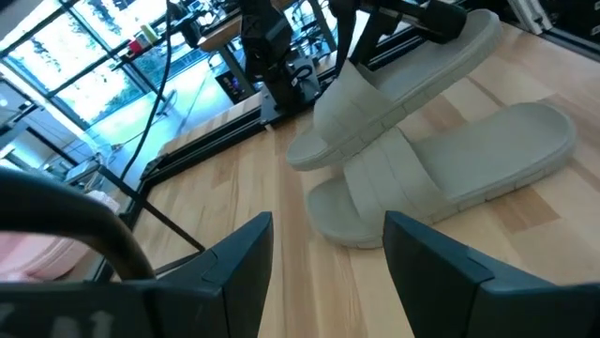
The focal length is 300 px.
Input: Is the tool tip left of the pink slide?
Output: No
Input: Going 7 cm along the direction the fingers point: short of the pink slide still?
Output: Yes
Input: Where does the pink slide lie vertically with respect to the gripper's line of approach, according to the wrist camera? (in cm)
Output: Down: 8.3 cm
